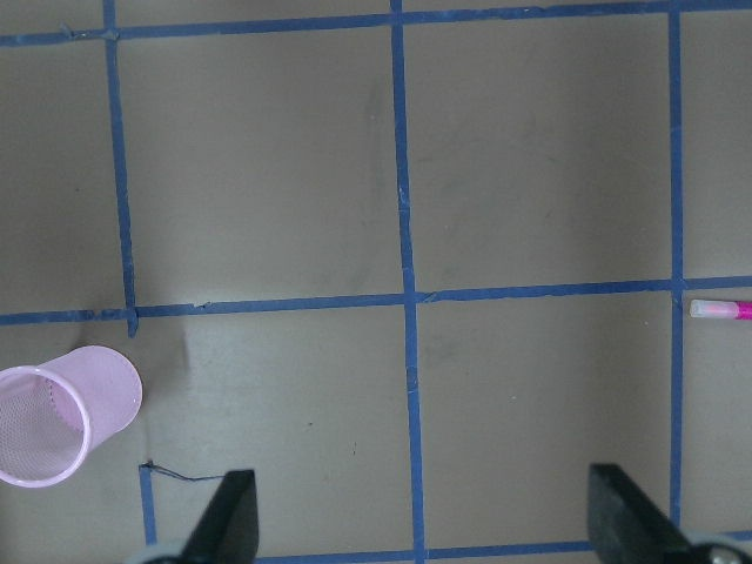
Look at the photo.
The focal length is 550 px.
In the direction the fingers point, how far is the pink pen ahead of the jaws, in cm?
Answer:
32.3
In the left-right direction, how far is the pink pen from the fingers, in cm?
Answer:
right 27.1
